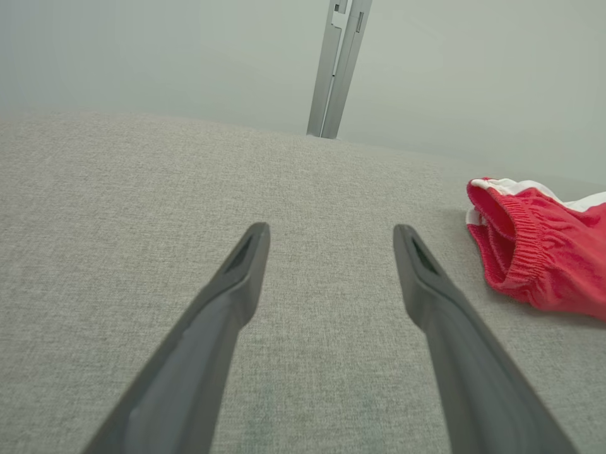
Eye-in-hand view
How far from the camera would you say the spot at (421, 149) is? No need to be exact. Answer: Roughly 75 centimeters from the viewpoint.
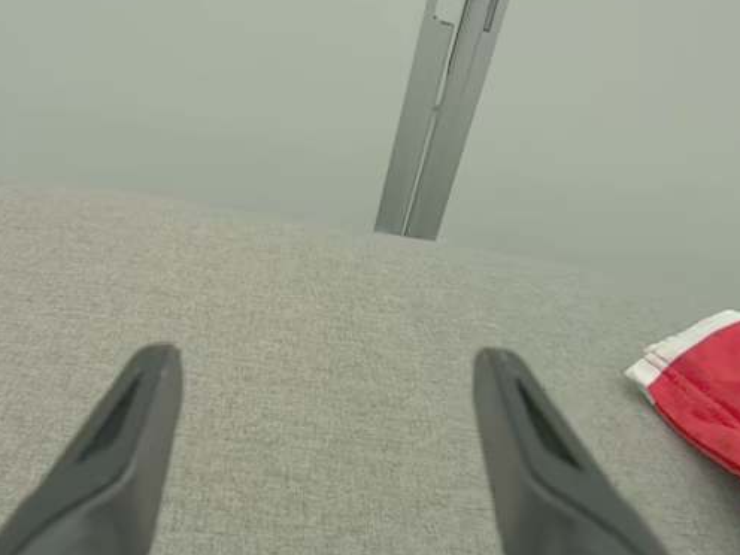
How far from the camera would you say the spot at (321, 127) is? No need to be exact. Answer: Roughly 77 centimeters from the viewpoint.
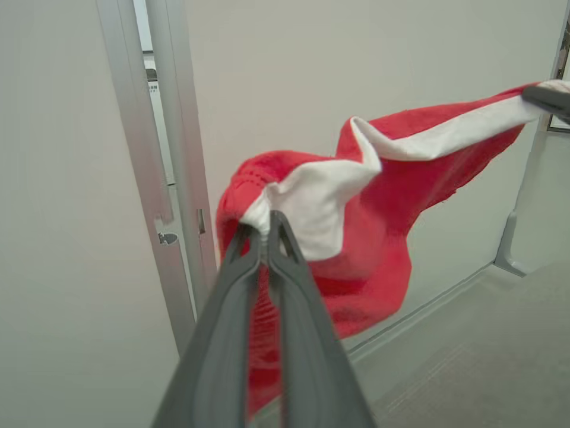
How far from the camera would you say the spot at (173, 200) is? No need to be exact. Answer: Roughly 33 centimeters from the viewpoint.
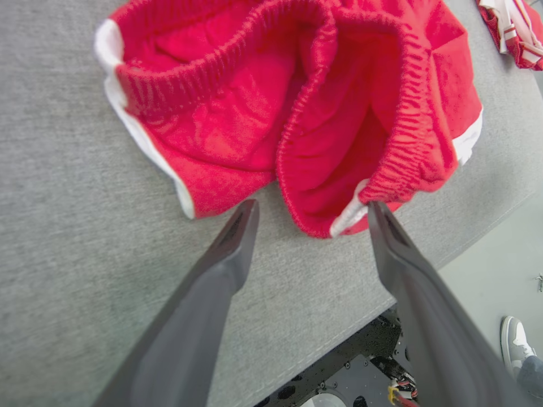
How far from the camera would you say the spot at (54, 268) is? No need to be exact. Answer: Roughly 10 centimeters from the viewpoint.
